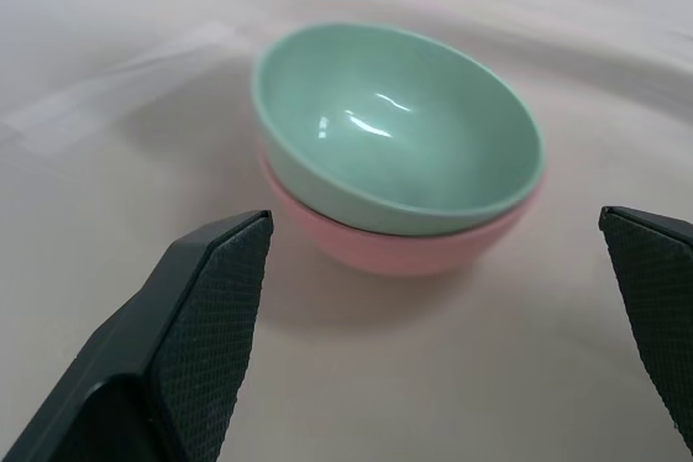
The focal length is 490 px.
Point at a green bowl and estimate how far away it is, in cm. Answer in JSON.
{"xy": [390, 134], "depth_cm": 28.9}
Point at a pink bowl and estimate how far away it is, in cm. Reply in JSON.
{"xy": [366, 251], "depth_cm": 19.1}
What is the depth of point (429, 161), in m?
0.276
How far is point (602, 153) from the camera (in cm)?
31.2
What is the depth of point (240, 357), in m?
0.081
